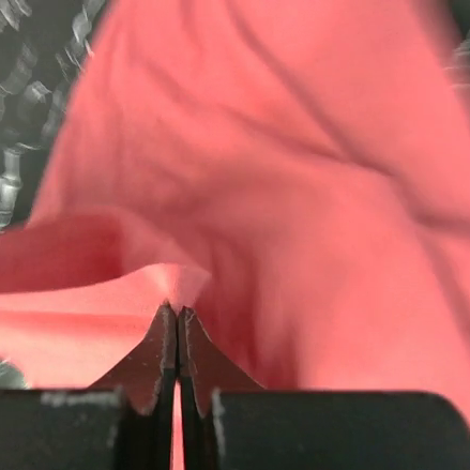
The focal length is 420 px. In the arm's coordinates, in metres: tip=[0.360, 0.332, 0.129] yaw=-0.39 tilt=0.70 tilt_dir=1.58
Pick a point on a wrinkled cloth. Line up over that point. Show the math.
Wrinkled cloth: pixel (276, 168)
Spot straight below the gripper: (233, 256)
Offset right in the image ≈ 0.022 m
Offset up in the image ≈ 0.049 m
Image right, in the arm's axes = (cos(yaw), sin(yaw)) = (cos(-0.39), sin(-0.39)) = (0.925, -0.380)
Image up, in the arm's axes = (-sin(yaw), cos(yaw)) = (0.380, 0.925)
Move = offset right · image right + offset up · image up = 0.022 · (0.925, -0.380) + 0.049 · (0.380, 0.925) = (0.039, 0.037) m
Goal = tip + move = (0.360, 0.332) + (0.039, 0.037) = (0.399, 0.369) m
Distance to move = √(0.039² + 0.037²) = 0.054 m
Lined up already (within 0.02 m)? 0.054 ≥ 0.02, so no
